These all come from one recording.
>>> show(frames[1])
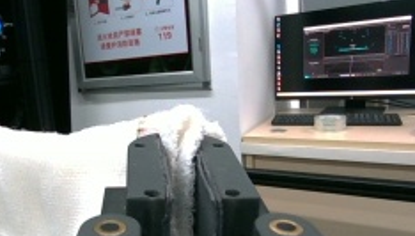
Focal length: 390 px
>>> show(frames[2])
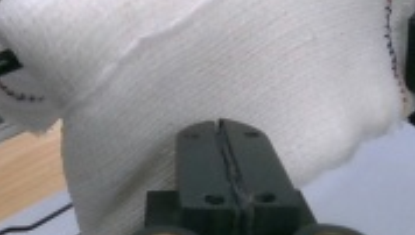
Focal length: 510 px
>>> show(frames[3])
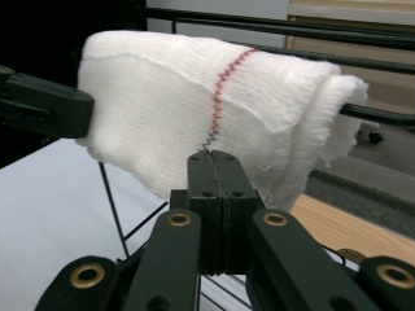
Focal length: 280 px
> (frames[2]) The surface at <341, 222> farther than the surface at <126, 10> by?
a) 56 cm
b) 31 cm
b) 31 cm
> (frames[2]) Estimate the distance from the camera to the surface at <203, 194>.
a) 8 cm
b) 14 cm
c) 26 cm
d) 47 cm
a) 8 cm
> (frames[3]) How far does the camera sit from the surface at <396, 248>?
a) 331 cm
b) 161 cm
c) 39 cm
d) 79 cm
c) 39 cm
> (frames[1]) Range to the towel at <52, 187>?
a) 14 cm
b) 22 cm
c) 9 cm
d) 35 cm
a) 14 cm
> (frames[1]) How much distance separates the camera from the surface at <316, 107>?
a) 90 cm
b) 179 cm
b) 179 cm
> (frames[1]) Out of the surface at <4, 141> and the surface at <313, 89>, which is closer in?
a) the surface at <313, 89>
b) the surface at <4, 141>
b) the surface at <4, 141>
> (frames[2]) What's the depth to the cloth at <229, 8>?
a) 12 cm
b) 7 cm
a) 12 cm
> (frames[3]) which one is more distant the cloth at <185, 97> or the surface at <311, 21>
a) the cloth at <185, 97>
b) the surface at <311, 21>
b) the surface at <311, 21>
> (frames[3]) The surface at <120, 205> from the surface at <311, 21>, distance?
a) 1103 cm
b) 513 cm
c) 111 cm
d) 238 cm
c) 111 cm
